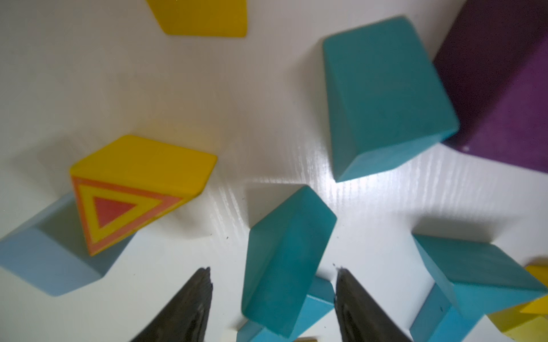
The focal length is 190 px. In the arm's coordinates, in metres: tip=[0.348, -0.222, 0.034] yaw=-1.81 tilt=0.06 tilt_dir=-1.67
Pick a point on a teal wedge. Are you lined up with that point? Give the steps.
Teal wedge: at (284, 260)
Where the gripper would land: (273, 278)
Error right in the image ≈ 0.004 m
Error up in the image ≈ 0.020 m
Image right, in the arm's axes = (cos(yaw), sin(yaw)) = (cos(-1.81), sin(-1.81)) = (-0.237, -0.972)
Image up, in the arm's axes = (-sin(yaw), cos(yaw)) = (0.972, -0.237)
Move = error right · image right + error up · image up = 0.004 · (-0.237, -0.972) + 0.020 · (0.972, -0.237) = (0.018, -0.009) m
Goal = tip + move = (0.348, -0.222) + (0.018, -0.009) = (0.366, -0.231) m
Distance to move = √(0.018² + (-0.009)²) = 0.02012 m
Lined up (within 0.02 m)? 0.02012 ≥ 0.02, so no
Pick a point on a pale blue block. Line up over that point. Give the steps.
Pale blue block: at (50, 257)
Where the gripper would land: (273, 278)
Error right in the image ≈ -0.082 m
Error up in the image ≈ 0.032 m
Image right, in the arm's axes = (cos(yaw), sin(yaw)) = (cos(-1.81), sin(-1.81)) = (-0.237, -0.972)
Image up, in the arm's axes = (-sin(yaw), cos(yaw)) = (0.972, -0.237)
Move = error right · image right + error up · image up = -0.082 · (-0.237, -0.972) + 0.032 · (0.972, -0.237) = (0.051, 0.072) m
Goal = tip + move = (0.348, -0.222) + (0.051, 0.072) = (0.399, -0.150) m
Distance to move = √(0.051² + 0.072²) = 0.088 m
Lined up before the move (within 0.02 m)? 0.088 ≥ 0.02, so no
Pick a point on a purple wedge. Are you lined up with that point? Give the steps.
Purple wedge: at (498, 97)
Where the gripper would land: (273, 278)
Error right in the image ≈ 0.059 m
Error up in the image ≈ 0.081 m
Image right, in the arm's axes = (cos(yaw), sin(yaw)) = (cos(-1.81), sin(-1.81)) = (-0.237, -0.972)
Image up, in the arm's axes = (-sin(yaw), cos(yaw)) = (0.972, -0.237)
Move = error right · image right + error up · image up = 0.059 · (-0.237, -0.972) + 0.081 · (0.972, -0.237) = (0.065, -0.077) m
Goal = tip + move = (0.348, -0.222) + (0.065, -0.077) = (0.413, -0.299) m
Distance to move = √(0.065² + (-0.077)²) = 0.101 m
Lined up (within 0.02 m)? 0.101 ≥ 0.02, so no
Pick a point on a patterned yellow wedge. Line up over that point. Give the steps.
Patterned yellow wedge: at (133, 195)
Where the gripper would land: (273, 278)
Error right in the image ≈ -0.044 m
Error up in the image ≈ 0.055 m
Image right, in the arm's axes = (cos(yaw), sin(yaw)) = (cos(-1.81), sin(-1.81)) = (-0.237, -0.972)
Image up, in the arm's axes = (-sin(yaw), cos(yaw)) = (0.972, -0.237)
Move = error right · image right + error up · image up = -0.044 · (-0.237, -0.972) + 0.055 · (0.972, -0.237) = (0.064, 0.030) m
Goal = tip + move = (0.348, -0.222) + (0.064, 0.030) = (0.412, -0.192) m
Distance to move = √(0.064² + 0.030²) = 0.071 m
Lined up before the move (within 0.02 m)? 0.071 ≥ 0.02, so no
